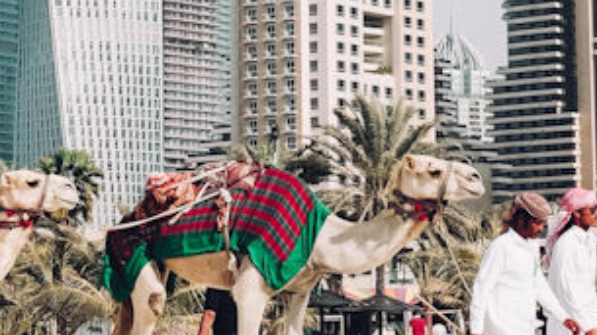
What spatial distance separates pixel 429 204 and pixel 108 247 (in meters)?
3.01

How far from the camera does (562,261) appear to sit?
15181 mm

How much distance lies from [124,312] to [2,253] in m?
1.35

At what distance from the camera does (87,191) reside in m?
73.4

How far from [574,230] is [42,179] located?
4448mm

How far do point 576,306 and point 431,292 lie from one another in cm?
3662

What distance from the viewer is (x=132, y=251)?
16521 millimetres

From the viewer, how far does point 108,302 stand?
4708cm

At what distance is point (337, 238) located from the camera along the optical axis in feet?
51.9

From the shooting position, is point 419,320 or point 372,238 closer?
point 372,238

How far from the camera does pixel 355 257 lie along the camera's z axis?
15636 millimetres

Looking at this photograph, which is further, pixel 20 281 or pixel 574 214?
pixel 20 281

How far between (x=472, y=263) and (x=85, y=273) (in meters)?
11.5

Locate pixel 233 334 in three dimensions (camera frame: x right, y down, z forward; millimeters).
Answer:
(-634, 1629, 18807)

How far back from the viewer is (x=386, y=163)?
52.2 metres

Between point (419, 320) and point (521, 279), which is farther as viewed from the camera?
point (419, 320)

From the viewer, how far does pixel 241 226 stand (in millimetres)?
15871

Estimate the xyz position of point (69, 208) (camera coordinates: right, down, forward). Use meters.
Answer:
(-1.94, 0.35, 16.19)

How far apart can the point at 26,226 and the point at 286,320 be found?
233cm

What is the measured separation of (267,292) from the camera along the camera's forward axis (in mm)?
15782

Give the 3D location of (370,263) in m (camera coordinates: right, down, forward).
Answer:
(0.59, 0.78, 15.59)
